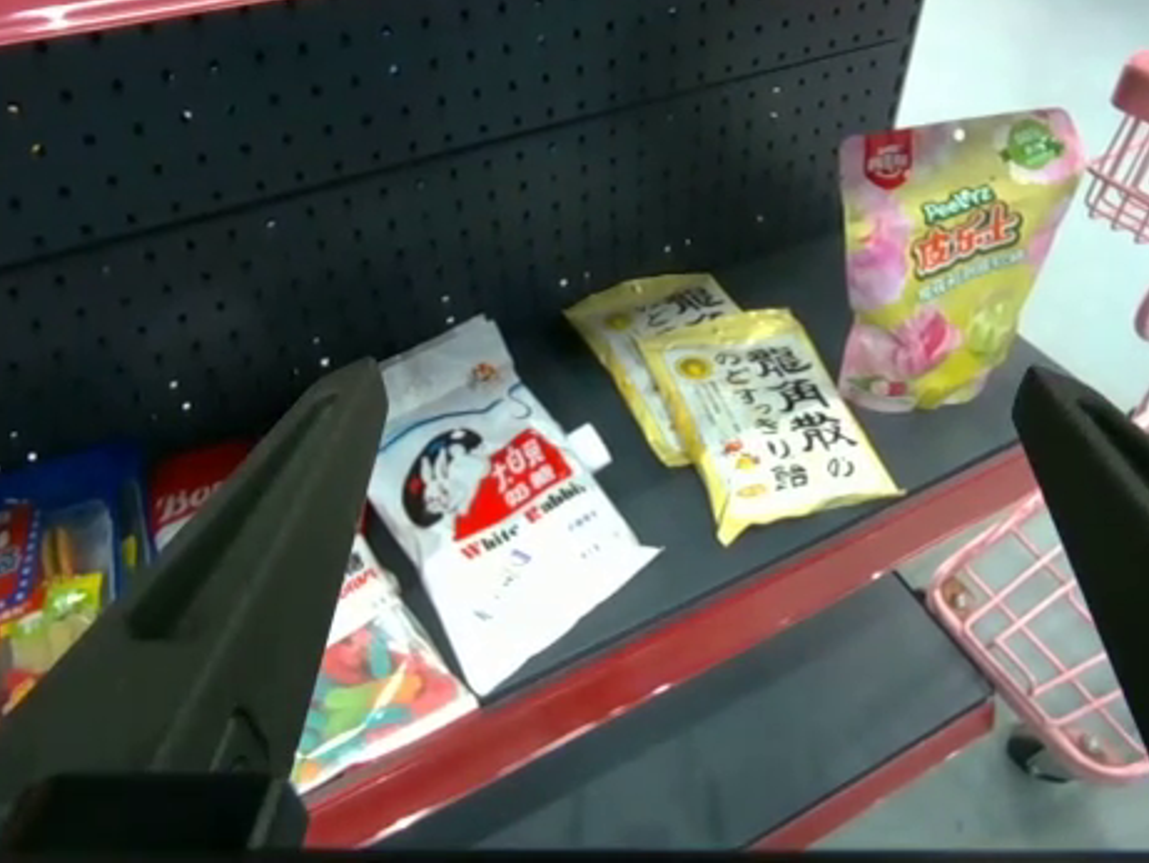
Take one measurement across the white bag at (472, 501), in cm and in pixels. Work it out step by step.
True span ≈ 12.2 cm
Edges: (404, 551), (563, 435)
Apparent span = √((563 − 404)² + (551 − 435)²) = 197 px
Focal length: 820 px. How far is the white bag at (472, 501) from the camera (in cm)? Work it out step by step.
Distance = focal length × true span / apparent span = 820 × 12.2 / 197 = 50.8 cm
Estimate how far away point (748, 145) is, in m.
0.661
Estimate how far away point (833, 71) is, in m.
0.657
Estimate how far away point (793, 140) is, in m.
0.681
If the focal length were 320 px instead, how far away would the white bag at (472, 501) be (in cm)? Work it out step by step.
Distance = focal length × true span / apparent span = 320 × 12.2 / 197 = 19.8 cm
